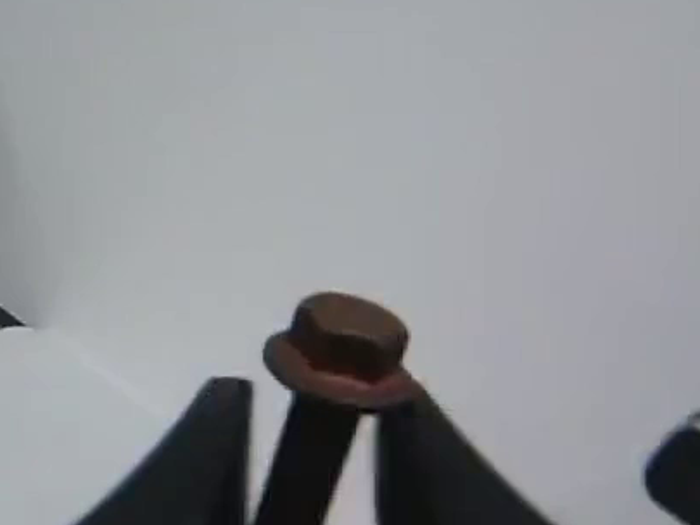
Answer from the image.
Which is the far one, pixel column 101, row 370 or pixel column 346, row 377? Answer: pixel column 101, row 370
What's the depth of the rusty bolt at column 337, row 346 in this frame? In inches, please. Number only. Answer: 4
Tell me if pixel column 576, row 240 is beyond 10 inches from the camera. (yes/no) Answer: Yes
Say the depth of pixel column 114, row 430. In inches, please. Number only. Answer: 27
